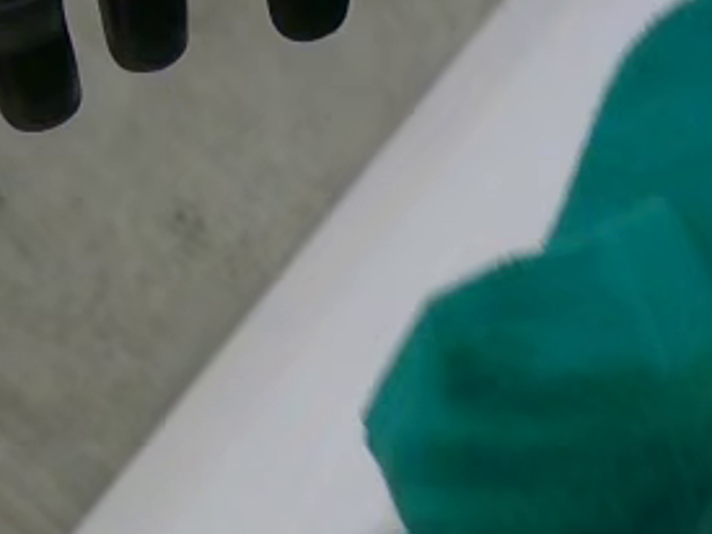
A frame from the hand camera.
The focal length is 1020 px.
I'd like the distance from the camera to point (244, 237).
Approximately 71.2 centimeters

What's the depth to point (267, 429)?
Approximately 45.5 centimeters

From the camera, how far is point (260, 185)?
Approximately 72.5 centimeters

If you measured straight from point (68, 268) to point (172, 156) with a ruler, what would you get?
Approximately 10.6 centimeters

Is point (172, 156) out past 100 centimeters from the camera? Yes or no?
No

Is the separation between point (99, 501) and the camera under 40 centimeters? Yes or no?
No

